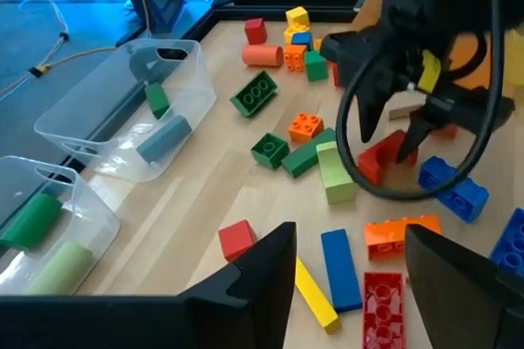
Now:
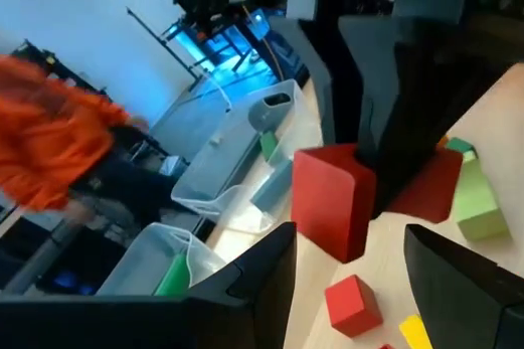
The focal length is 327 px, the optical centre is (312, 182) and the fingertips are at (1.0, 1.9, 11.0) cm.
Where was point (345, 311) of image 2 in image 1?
[236, 247]
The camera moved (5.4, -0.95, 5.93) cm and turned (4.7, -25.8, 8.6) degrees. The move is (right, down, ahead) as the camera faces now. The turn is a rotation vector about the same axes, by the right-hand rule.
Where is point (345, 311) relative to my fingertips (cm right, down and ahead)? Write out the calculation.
Same point in image 1: (236, 247)
Lens distortion: small
With the camera's turn undone = (236, 247) rotated by (-4.7, 25.8, -8.6) degrees = (398, 276)
Shift in x = 398 − 345 = 53 px
Pixels from centre = 398 − 312 = 86 px
Depth = (focal length × move right − pixels from centre × move ahead) / shift = (327 × 5.4 − 86 × 5.93) / 53 = (1765.8 − 509.98) / 53 = 1255.82 / 53 = 23.7 cm
Right of the camera = (x − centre x) × depth / focal length = (345 − 312) × 23.7 / 327 = 2.4 cm
Down from the camera = (y − centre y) × depth / focal length = (311 − 182) × 23.7 / 327 = 9.3 cm
Offset = (right, down, depth) − fingertips = (2.4, 9.3, 23.7) − (1.0, 1.9, 11.0) = (1.4, 7.4, 12.7) cm
Between the fingers? no
